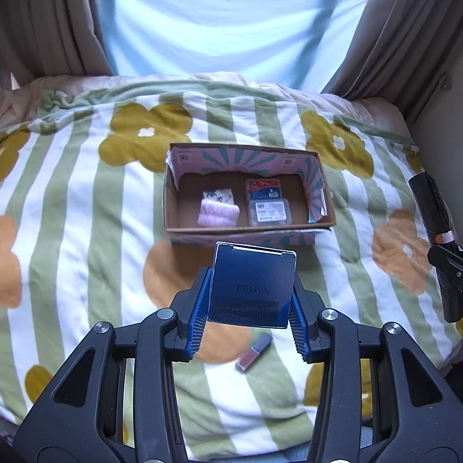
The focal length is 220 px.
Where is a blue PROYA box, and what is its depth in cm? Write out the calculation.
Location: (252, 279)
Endpoints: (211, 281), (292, 290)
Span in the image = √((292 - 211)² + (290 - 281)²) = 81 px
Real span ≈ 3.8 cm
Distance from the camera = focal length × real span / span in the image = 220 × 3.8 / 81 = 10.3 cm
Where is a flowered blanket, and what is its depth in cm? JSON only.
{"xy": [66, 245], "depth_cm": 35.5}
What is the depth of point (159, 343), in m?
0.06
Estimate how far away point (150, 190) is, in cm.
46.1
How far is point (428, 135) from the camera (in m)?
0.76
